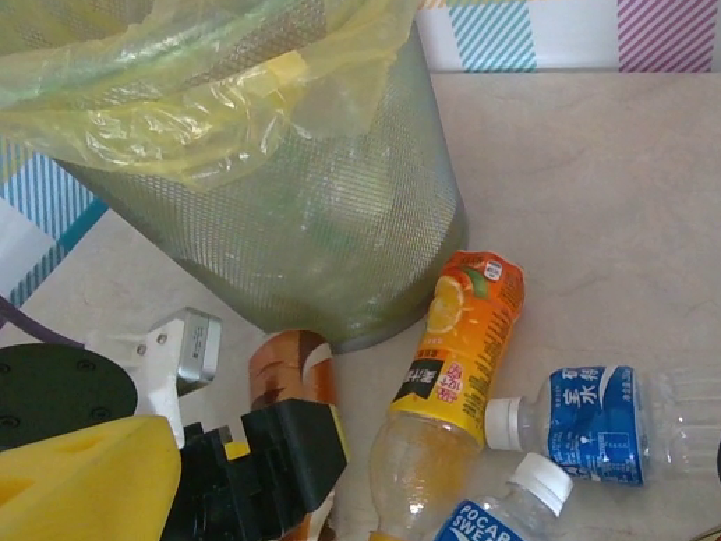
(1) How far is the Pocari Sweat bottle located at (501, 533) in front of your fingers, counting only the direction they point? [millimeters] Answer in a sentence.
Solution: The Pocari Sweat bottle located at (501, 533) is 106 mm ahead.
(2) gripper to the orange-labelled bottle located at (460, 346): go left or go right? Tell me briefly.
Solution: Right for the orange-labelled bottle located at (460, 346).
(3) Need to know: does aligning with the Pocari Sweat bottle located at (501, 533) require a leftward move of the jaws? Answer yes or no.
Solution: no
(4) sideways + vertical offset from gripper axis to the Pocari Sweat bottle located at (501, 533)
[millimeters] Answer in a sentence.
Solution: Aligning the claw with the Pocari Sweat bottle located at (501, 533) in the gripper's frame takes 28 mm right and 176 mm down.
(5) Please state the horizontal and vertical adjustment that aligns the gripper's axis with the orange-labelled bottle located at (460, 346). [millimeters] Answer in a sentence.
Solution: The sideways and vertical offset from the gripper's axis to the orange-labelled bottle located at (460, 346) is 11 mm right and 142 mm down.
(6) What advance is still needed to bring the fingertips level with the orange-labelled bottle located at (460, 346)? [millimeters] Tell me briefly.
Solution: 209 mm or so.
